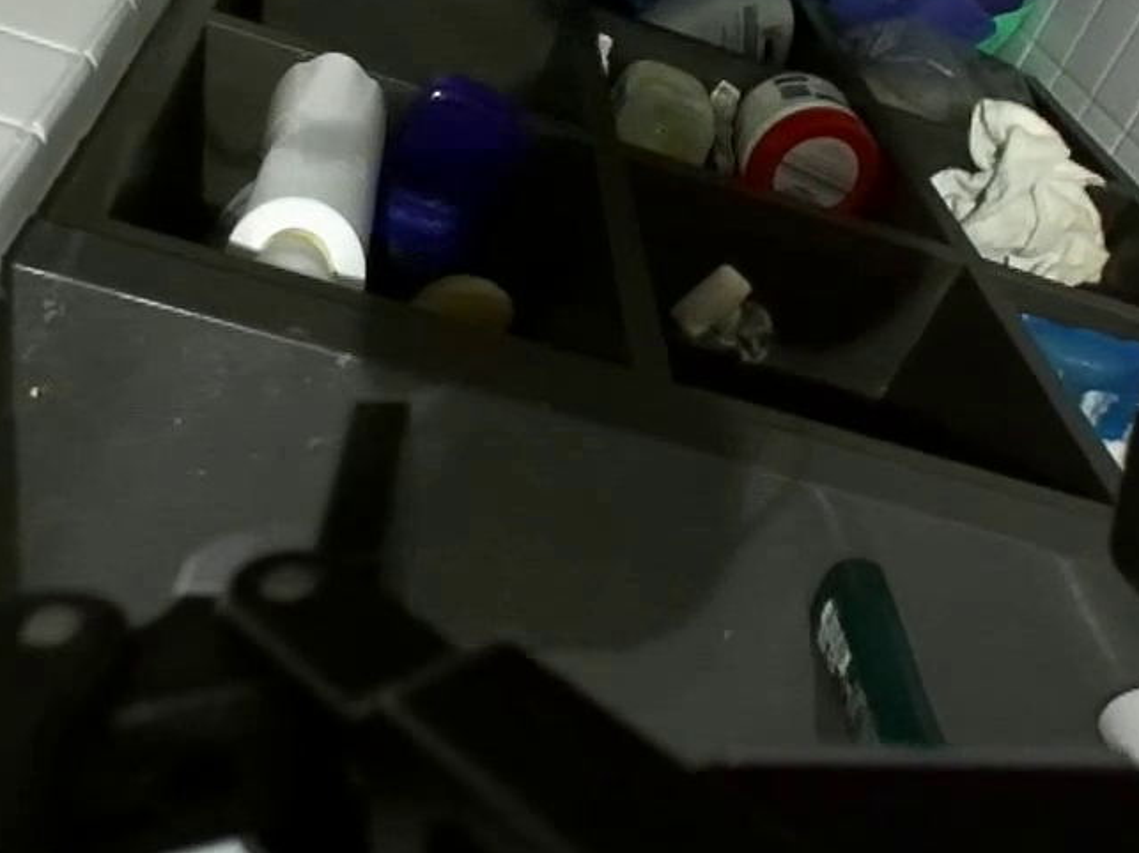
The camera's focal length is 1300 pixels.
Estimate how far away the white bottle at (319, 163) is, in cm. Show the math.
Physical size ≈ 5.5 cm
Edge pixels: (266, 147), (376, 181)
Size in pixels = √((376 − 266)² + (181 − 147)²) = 115 px
Distance from the camera = focal length × physical size / size in pixels = 1300 × 5.5 / 115 = 62.2 cm
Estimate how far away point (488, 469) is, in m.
0.525
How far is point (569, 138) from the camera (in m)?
0.776
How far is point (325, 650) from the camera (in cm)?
10.4
